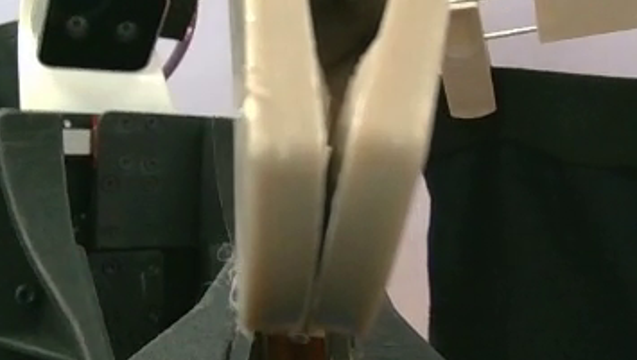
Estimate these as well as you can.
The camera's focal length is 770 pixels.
<question>Compared with point (88, 298), is point (210, 246) closer to the camera? True or false?</question>
<answer>False</answer>
<question>How far is point (530, 188) from where the picture was taken? Roughly is fine.</question>
<answer>Looks like 36 cm.</answer>
<question>What distance is point (115, 210) from the camera at? Roughly is fine.</question>
<answer>It's roughly 27 cm from the lens.</answer>
<question>distance from camera to point (542, 210)? Roughly is fine.</question>
<answer>Somewhere near 36 cm.</answer>
